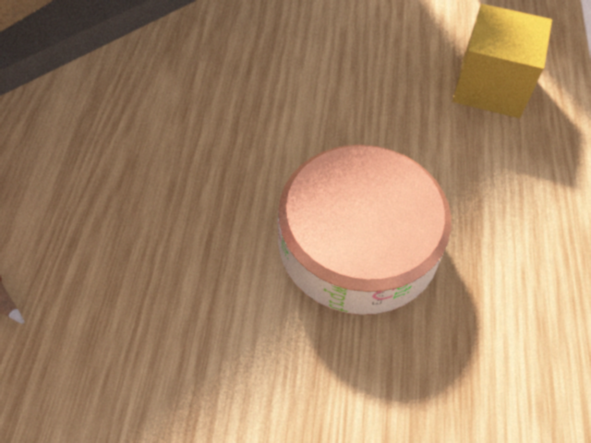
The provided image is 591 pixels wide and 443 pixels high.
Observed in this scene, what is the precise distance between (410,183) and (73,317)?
180 millimetres

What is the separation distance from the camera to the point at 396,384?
0.305 meters

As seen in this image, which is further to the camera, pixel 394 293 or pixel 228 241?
pixel 228 241

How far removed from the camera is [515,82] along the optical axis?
373mm

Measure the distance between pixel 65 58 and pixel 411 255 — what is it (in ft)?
0.832

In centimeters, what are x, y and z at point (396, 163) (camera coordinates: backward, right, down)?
(-33.0, 5.1, -2.9)

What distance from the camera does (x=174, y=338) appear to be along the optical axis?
0.315m

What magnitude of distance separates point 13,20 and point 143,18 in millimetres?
79

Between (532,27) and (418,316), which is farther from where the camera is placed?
(532,27)

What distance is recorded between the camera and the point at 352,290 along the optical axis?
29.8 centimetres

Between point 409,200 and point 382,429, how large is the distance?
109mm

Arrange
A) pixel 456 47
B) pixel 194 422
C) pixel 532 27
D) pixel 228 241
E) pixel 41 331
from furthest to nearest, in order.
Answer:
pixel 456 47 > pixel 532 27 > pixel 228 241 > pixel 41 331 > pixel 194 422

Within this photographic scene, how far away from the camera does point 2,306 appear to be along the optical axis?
1.015 ft

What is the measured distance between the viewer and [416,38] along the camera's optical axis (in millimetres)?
430

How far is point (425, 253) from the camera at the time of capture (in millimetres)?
303

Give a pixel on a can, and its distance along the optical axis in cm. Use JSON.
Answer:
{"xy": [362, 229], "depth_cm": 30.9}

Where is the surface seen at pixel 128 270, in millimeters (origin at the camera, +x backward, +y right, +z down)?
(-334, -86, 25)

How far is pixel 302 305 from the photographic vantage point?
12.83 inches
